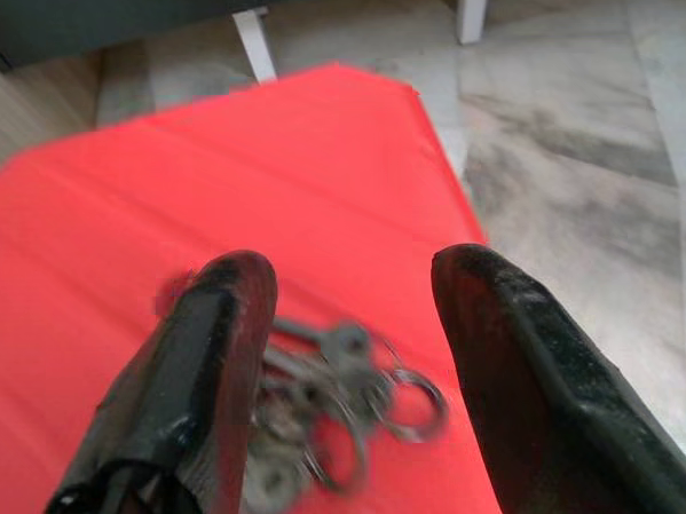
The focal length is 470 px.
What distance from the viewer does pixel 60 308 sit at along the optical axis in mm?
198

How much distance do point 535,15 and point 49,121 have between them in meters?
0.942

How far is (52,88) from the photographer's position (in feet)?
2.681

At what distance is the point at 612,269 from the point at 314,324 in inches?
24.08

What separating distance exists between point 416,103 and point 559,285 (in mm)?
493

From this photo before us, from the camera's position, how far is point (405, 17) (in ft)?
3.179

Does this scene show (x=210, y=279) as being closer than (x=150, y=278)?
Yes

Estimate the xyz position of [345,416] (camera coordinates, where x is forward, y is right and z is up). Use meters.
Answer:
(0.153, 0.001, -0.053)

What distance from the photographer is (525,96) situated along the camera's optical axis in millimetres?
825

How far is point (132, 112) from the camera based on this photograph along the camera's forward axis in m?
0.944

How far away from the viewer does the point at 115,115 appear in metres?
0.954

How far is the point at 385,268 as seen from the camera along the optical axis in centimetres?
18.4

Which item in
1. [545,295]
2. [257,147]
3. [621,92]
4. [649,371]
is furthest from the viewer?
[621,92]

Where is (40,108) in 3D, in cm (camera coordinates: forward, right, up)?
(77.6, -51.9, 25.6)

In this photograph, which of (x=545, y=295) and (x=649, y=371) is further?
(x=649, y=371)

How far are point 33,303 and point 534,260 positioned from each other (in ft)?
2.055

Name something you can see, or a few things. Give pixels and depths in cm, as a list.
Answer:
- keys (339,386): 15.8 cm

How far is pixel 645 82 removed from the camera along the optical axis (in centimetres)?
80.3
